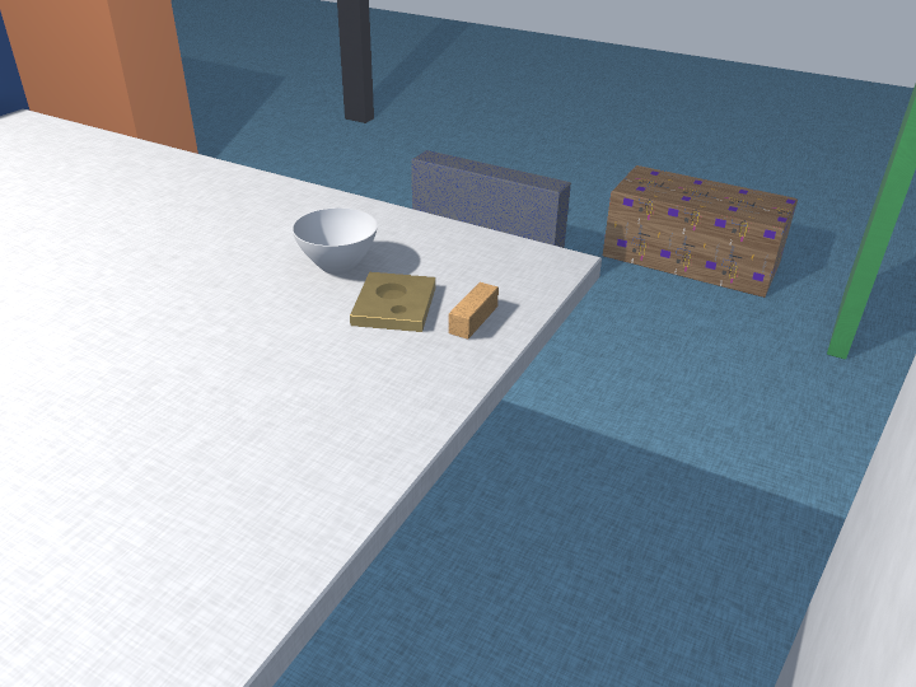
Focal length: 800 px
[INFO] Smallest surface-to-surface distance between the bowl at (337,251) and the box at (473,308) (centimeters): 13.4
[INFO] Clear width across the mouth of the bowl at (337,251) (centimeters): 9.4
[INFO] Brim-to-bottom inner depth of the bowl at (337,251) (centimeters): 4.5
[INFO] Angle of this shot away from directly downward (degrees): 55
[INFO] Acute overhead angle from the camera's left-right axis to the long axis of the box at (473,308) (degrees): 63
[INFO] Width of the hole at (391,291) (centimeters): 3.4
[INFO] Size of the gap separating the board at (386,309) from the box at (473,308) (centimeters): 2.7
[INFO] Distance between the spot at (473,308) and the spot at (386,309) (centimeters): 9.3
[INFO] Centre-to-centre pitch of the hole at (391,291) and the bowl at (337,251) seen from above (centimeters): 10.2
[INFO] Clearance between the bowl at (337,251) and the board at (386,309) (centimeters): 1.9
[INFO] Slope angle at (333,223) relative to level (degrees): 65
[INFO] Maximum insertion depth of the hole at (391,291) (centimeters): 0.8
